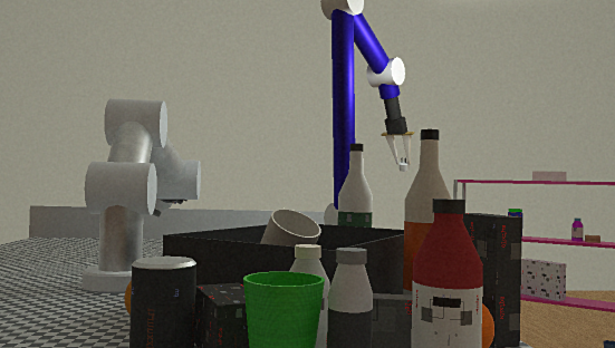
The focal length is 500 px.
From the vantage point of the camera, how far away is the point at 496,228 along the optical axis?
0.646 metres

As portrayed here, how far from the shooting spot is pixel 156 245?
1.610m

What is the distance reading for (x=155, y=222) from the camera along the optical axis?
181.3 cm

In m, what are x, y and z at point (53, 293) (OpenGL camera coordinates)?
(-0.452, -0.213, -0.893)

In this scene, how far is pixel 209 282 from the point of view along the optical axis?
0.747 metres

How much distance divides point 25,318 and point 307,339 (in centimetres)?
48.3

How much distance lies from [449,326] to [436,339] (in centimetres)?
1.7

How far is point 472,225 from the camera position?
69.3 cm

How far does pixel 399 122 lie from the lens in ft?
4.915

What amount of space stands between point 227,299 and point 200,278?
20.0cm

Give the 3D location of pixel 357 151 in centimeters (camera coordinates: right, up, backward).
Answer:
(11.1, 5.1, -110.8)

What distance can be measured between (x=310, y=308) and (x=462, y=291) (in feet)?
0.465

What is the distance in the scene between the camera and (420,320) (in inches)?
17.81

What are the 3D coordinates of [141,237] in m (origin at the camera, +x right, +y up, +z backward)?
(-0.321, -0.122, -0.969)

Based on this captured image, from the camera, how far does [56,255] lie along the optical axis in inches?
52.86

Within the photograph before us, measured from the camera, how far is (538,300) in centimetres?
236.3
